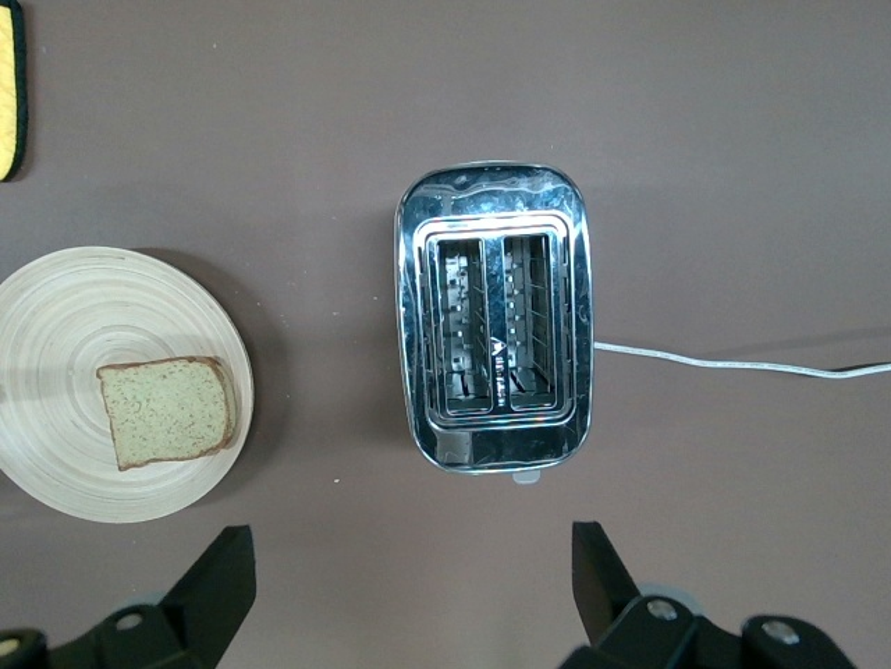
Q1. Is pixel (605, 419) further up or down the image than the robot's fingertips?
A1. up

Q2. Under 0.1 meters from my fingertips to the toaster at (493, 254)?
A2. nope

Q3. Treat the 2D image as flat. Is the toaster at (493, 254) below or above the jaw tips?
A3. above

